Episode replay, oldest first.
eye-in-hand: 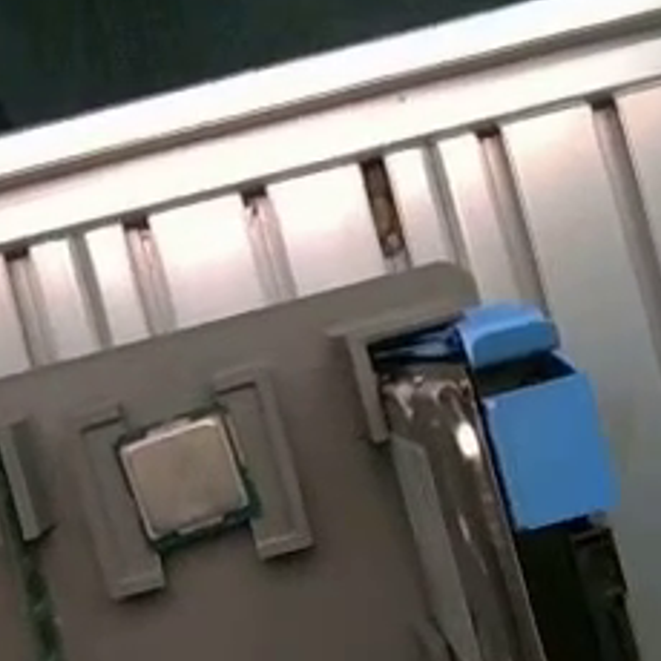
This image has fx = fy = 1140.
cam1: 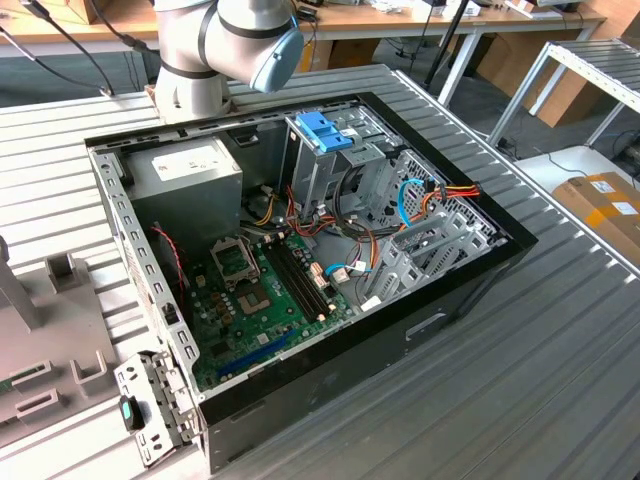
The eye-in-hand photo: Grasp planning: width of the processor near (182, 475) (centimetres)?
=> 3.4
